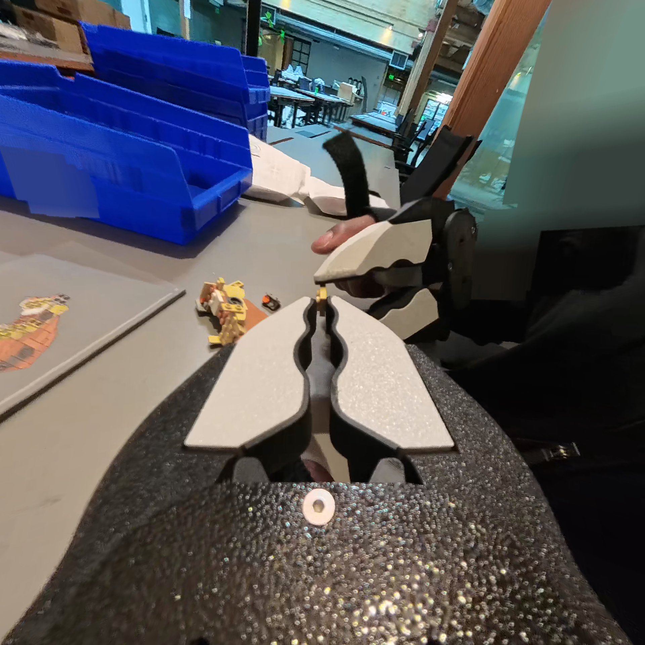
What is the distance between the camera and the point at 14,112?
9.31 inches

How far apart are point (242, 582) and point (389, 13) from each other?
7.572 metres

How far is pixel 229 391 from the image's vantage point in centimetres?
7.6

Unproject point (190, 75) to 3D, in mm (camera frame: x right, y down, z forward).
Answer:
(-246, -460, 503)

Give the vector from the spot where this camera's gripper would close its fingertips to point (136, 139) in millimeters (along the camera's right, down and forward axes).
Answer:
(-163, -150, 95)

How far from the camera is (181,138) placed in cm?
41.2

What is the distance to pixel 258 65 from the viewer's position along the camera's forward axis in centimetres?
64.1

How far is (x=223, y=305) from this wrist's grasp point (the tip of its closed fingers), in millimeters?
96

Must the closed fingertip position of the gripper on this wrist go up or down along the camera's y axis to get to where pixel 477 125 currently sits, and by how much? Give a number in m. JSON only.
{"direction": "up", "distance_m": 0.938}

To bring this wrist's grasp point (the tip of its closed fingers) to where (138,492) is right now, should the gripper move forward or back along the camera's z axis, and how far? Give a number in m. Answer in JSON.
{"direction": "back", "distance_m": 0.088}

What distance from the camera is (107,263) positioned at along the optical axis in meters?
0.256

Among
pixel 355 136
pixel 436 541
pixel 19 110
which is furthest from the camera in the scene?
pixel 355 136

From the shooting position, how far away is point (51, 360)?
6.91 inches

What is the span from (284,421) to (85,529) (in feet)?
0.134

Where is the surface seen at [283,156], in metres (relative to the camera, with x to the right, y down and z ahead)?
(-0.074, -0.312, 0.508)

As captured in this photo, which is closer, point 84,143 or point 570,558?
point 570,558

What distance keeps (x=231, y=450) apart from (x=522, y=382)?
0.185 meters

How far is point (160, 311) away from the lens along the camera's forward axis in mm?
235

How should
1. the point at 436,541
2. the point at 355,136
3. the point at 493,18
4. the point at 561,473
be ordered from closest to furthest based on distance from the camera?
1. the point at 436,541
2. the point at 561,473
3. the point at 493,18
4. the point at 355,136

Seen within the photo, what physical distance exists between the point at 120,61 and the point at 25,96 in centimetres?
23.7

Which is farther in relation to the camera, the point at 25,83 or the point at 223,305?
the point at 25,83

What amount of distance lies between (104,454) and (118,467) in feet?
0.411

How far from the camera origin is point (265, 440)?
0.212 ft

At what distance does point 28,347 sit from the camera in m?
0.179

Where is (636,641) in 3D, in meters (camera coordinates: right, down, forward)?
(0.142, 0.144, 0.123)

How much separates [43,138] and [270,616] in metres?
0.389

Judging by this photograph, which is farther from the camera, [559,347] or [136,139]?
[136,139]
